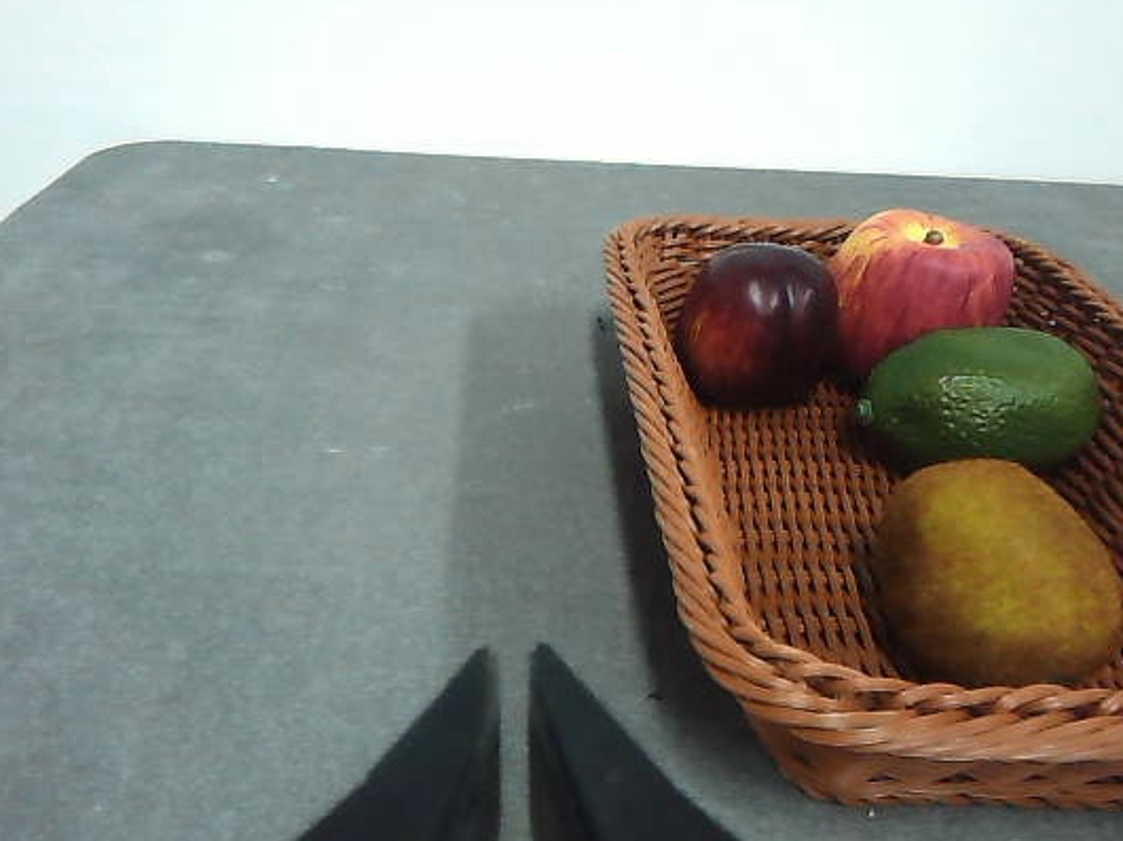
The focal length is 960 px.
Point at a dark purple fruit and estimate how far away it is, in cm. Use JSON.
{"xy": [756, 322], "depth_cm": 36.3}
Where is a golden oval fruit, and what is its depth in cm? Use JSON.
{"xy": [997, 573], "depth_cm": 25.3}
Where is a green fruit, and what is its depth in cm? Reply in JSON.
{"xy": [982, 394], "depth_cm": 32.6}
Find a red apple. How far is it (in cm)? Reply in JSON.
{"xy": [918, 282], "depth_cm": 36.5}
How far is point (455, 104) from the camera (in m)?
0.687
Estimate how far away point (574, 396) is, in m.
0.415
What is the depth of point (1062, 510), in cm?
26.2
